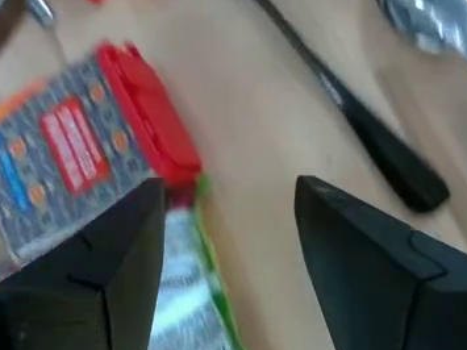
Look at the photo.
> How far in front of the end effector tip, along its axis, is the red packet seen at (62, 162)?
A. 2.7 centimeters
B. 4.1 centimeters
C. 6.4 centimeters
C
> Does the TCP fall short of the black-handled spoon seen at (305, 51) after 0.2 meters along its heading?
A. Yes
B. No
B
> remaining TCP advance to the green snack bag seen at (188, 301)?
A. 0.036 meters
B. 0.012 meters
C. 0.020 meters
A
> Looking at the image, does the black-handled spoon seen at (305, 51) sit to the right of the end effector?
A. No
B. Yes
B
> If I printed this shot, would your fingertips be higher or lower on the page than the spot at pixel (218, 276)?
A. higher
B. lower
A
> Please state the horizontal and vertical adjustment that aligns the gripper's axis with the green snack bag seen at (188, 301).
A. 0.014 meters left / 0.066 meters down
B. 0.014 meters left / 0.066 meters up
A
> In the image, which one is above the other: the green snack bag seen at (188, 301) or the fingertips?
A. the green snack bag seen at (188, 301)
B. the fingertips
B
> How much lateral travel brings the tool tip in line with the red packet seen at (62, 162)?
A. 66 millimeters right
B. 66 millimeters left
B
